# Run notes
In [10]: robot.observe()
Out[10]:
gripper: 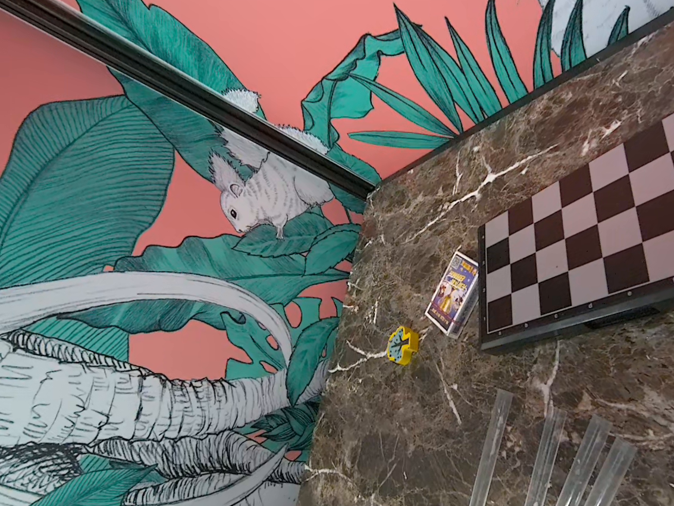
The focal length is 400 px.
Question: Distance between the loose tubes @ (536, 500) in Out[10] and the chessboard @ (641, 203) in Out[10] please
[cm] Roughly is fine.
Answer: around 25 cm

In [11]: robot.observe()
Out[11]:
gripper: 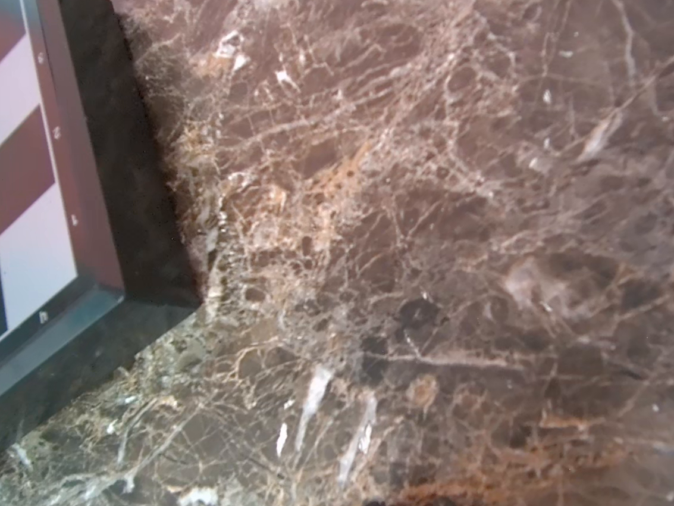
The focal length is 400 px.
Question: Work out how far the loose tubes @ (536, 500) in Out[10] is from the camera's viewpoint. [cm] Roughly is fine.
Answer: around 31 cm

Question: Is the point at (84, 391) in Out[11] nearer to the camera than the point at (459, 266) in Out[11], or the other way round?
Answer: the point at (459, 266) in Out[11]

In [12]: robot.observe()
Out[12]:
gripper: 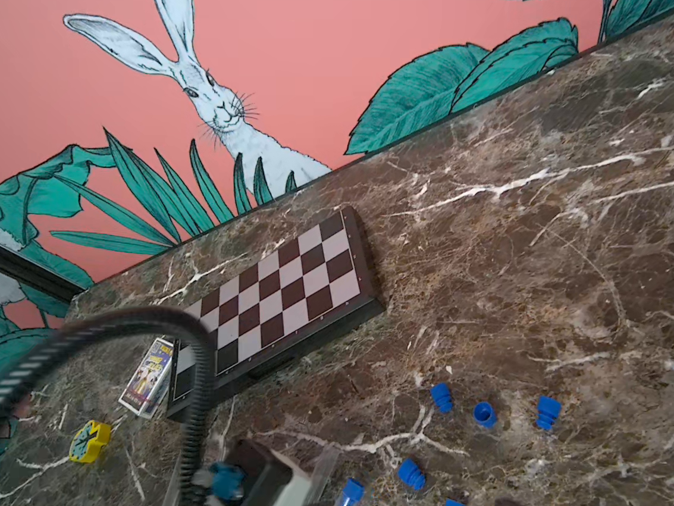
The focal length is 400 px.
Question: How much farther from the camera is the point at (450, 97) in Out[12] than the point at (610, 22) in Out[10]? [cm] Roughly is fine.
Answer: 14 cm

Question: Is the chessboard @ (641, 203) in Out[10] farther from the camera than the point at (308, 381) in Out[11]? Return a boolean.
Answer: true

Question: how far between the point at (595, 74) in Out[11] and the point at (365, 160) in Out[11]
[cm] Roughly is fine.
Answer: around 6 cm

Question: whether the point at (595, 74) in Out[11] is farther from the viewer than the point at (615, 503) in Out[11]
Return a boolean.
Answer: true

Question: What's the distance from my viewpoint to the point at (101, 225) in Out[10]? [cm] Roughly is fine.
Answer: around 69 cm

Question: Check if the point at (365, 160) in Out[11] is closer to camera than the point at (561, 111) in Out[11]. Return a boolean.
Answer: false

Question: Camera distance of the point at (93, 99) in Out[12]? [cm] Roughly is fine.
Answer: around 61 cm

